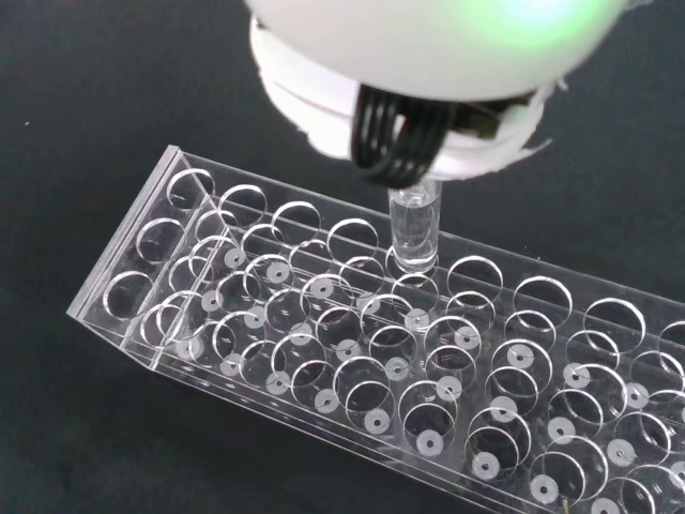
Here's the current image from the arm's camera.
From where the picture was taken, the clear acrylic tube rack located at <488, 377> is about 28.4 centimetres away.
